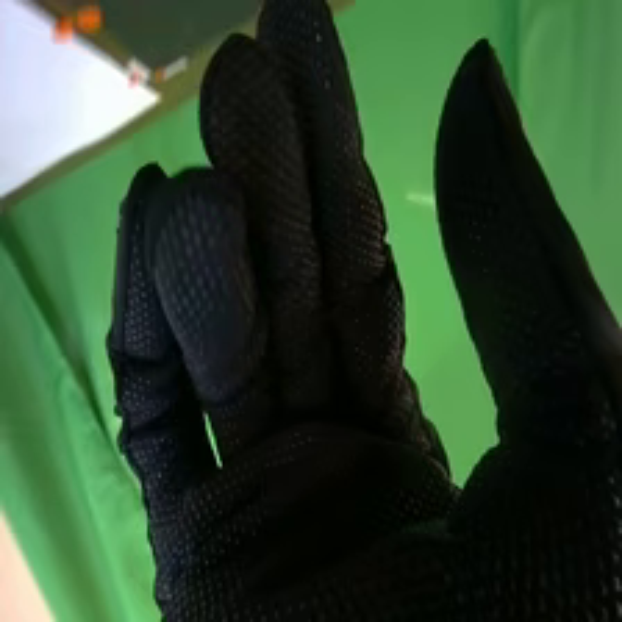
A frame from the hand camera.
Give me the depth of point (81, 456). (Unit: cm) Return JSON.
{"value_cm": 88.9}

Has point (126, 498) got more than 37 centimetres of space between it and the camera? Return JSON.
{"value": true}

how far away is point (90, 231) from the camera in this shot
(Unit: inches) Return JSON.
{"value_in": 31.4}

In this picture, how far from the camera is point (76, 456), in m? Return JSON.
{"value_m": 0.888}

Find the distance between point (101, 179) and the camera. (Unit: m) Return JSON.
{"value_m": 0.786}

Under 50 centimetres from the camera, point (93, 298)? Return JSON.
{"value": false}

